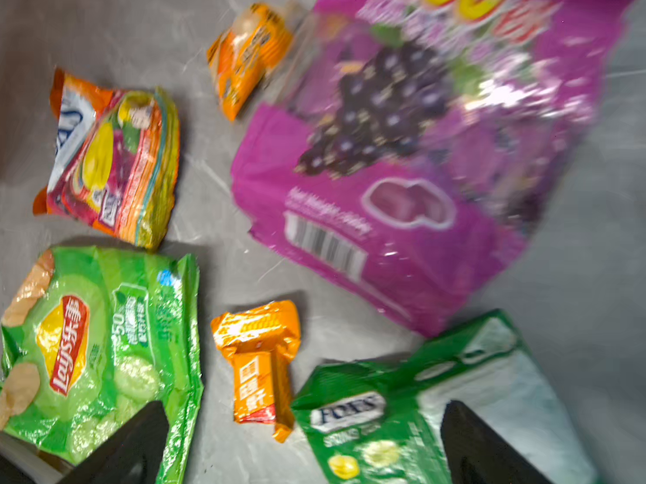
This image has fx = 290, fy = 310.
The green packet @ (366, 407) lies ahead of the gripper tips, along the gripper axis, by 5 centimetres.
The small orange packet @ (259, 335) lies ahead of the gripper tips, along the gripper axis, by 10 centimetres.
The magenta grape pouch @ (398, 166) lies ahead of the gripper tips, along the gripper axis, by 8 centimetres.
For a straight-on approach to the magenta grape pouch @ (398, 166), shift the end effector 4 centimetres to the right and 6 centimetres up.
